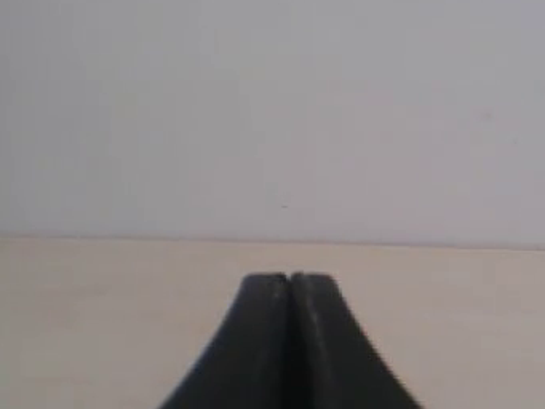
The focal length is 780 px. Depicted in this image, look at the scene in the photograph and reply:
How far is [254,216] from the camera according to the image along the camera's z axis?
703 millimetres

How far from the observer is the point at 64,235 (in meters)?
0.726

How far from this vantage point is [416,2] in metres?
0.602

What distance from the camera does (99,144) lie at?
0.681 meters

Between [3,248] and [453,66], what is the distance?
41.8 centimetres

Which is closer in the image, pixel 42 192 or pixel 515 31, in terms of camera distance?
pixel 515 31

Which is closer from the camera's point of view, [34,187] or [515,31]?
[515,31]

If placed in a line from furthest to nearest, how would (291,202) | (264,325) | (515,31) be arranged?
(291,202)
(515,31)
(264,325)

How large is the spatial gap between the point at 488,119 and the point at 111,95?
12.40 inches

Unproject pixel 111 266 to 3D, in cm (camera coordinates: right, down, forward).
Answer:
(-13.6, 5.1, 67.4)

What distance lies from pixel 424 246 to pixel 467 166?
8.4 centimetres

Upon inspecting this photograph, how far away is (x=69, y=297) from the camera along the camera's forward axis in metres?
0.625

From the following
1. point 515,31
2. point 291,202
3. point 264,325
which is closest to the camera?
point 264,325

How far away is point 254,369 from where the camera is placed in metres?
0.090

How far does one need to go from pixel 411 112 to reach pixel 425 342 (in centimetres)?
19.0

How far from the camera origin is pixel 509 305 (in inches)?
24.02

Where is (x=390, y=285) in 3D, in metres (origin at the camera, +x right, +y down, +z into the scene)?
(0.095, 0.064, 0.640)

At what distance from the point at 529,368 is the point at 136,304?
28.8cm

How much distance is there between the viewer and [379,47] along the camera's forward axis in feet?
2.038

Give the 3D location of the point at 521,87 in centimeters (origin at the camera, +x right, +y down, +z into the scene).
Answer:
(20.2, -9.5, 62.8)

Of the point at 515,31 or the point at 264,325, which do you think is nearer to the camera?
the point at 264,325

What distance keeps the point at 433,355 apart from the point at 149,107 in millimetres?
303

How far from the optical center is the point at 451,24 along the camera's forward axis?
60.8 cm
